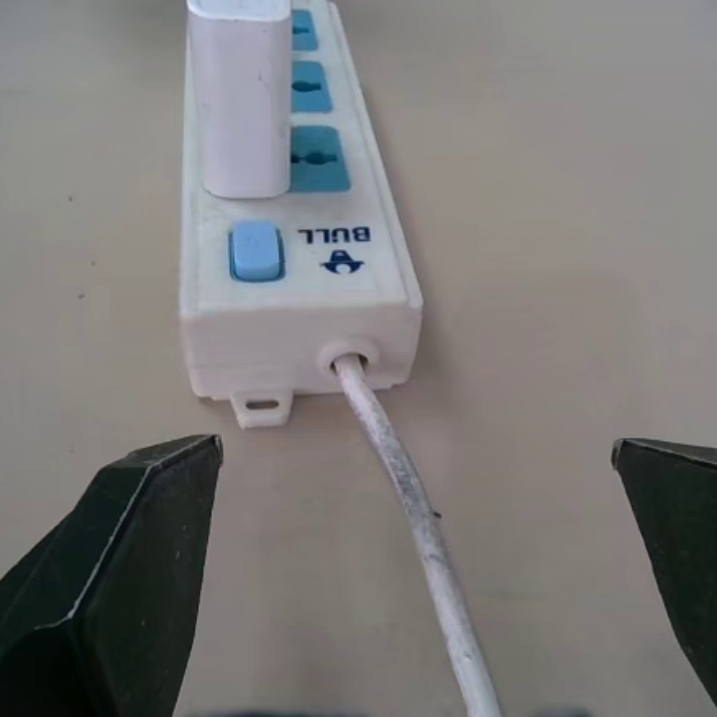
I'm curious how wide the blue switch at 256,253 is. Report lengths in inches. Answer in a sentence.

A gripper closing on the blue switch at 256,253 needs an opening of about 0.5 in.

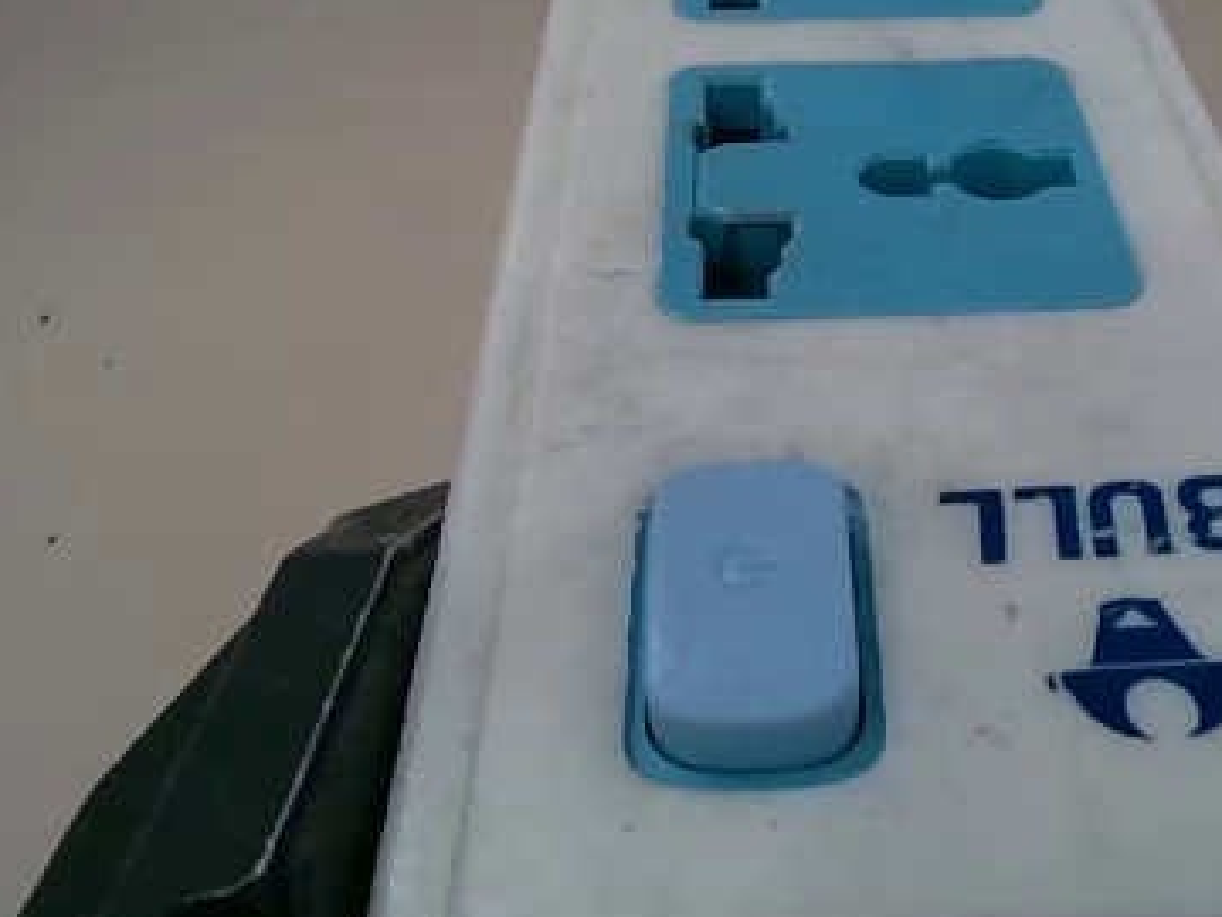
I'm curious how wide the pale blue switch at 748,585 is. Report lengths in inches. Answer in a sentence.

A gripper closing on the pale blue switch at 748,585 needs an opening of about 0.4 in.

